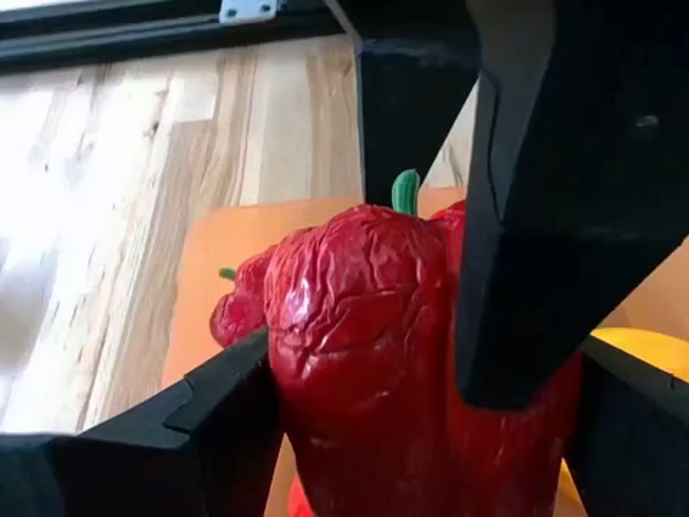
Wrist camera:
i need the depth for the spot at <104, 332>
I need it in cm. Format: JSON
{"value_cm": 30.3}
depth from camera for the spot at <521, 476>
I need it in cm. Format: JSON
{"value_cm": 7.9}
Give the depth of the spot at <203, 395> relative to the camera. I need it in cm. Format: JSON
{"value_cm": 7.0}
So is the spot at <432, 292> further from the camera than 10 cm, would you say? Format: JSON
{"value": false}
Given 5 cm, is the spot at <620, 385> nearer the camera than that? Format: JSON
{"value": false}
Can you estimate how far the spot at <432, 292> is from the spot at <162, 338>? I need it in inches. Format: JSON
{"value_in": 10.1}
